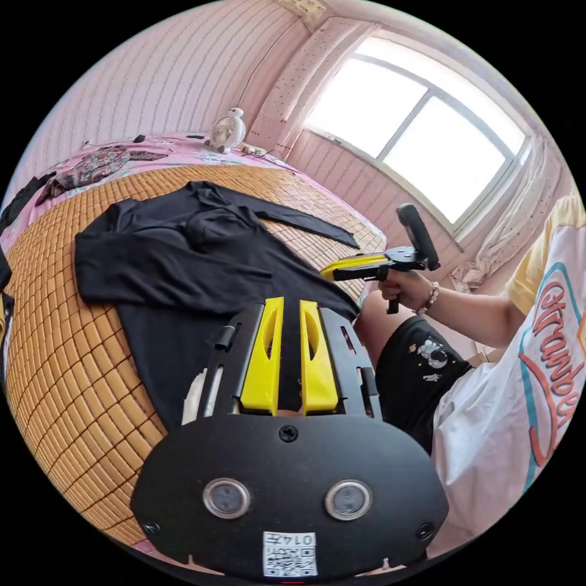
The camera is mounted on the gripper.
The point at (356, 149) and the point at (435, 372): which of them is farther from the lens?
the point at (356, 149)
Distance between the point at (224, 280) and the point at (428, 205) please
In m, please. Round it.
approximately 2.03 meters
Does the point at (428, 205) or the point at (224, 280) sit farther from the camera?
the point at (428, 205)
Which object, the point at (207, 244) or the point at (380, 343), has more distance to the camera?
the point at (380, 343)
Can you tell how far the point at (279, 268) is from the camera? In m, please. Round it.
approximately 0.40 meters
